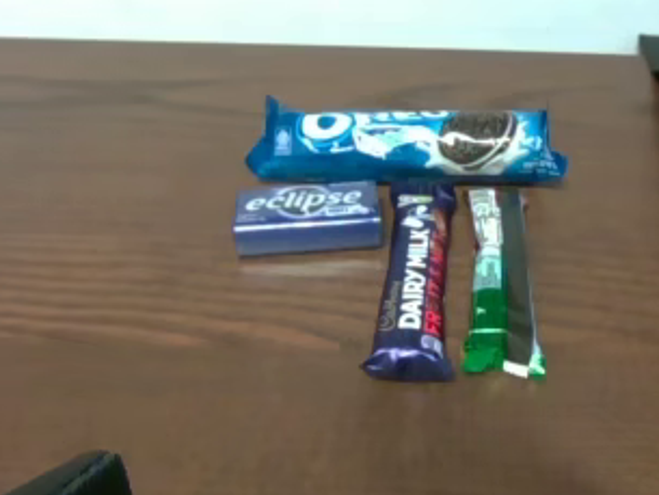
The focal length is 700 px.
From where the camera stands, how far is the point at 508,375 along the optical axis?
312mm

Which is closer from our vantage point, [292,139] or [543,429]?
[543,429]

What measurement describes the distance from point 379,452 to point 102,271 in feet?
0.626

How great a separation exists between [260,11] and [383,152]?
28.9cm

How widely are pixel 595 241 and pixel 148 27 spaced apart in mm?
460

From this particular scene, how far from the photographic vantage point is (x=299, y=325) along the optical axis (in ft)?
1.152

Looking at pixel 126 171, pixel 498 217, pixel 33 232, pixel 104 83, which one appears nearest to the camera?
pixel 498 217

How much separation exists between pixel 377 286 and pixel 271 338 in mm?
62

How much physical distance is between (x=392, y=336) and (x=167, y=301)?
0.410 ft

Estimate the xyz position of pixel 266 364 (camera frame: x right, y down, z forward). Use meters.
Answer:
(-0.027, 0.054, 0.332)

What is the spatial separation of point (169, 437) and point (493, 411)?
0.448 feet

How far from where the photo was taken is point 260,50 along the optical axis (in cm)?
62.2

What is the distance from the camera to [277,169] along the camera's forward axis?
1.398 ft

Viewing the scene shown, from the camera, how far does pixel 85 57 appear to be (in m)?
0.628

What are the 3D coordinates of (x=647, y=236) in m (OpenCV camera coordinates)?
(0.183, -0.006, 0.381)

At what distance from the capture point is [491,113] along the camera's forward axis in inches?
16.08

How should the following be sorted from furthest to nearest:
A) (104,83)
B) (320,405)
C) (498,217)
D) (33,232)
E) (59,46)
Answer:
(59,46) → (104,83) → (33,232) → (498,217) → (320,405)

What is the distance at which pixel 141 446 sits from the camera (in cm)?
30.4

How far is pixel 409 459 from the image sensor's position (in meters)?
0.285

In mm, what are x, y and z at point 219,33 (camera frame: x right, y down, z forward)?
(-96, -193, 655)

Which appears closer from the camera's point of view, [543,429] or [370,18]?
[543,429]

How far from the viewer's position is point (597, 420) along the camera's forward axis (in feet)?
0.945

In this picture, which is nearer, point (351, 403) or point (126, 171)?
point (351, 403)
